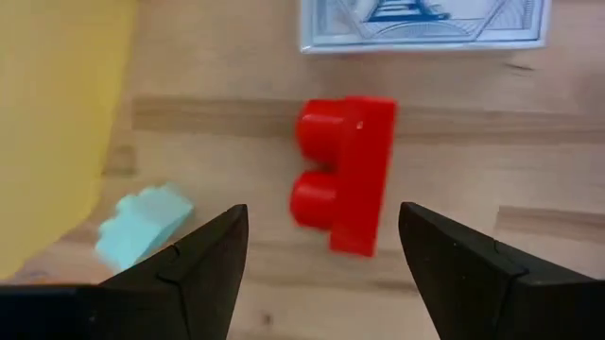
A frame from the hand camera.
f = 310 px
Q1. Would driving the gripper straight ahead miss the red two-stud block near (343,127) by a margin greater than 0.53 inches? Reply YES or NO.
A1. YES.

Q2. Locate the red two-stud block near (343,127) first; is the pale mint block near (152,212) on its left or right side in the image?
A2. left

Q3. Which horizontal direction in the frame leads the pale mint block near (152,212) to the small blue-and-white printed card?
A3. right

Q4. Along the gripper's pointing axis, does a displacement of 2.7 inches leave the fingertips short of the plane level with the pale mint block near (152,212)? Reply YES or NO.
A4. NO.

Q5. Considering only the image's vertical axis, to reach the small blue-and-white printed card, which way does the red two-stud block near (343,127) need to move?
A5. up

Q6. Relative to the photo, should the small blue-and-white printed card be pushed down or up so it arrives at the pale mint block near (152,212)?
A6. down

Q7. Does moving the gripper forward 2.1 inches result in the fingertips passing the small blue-and-white printed card? Reply YES or NO.
A7. YES.

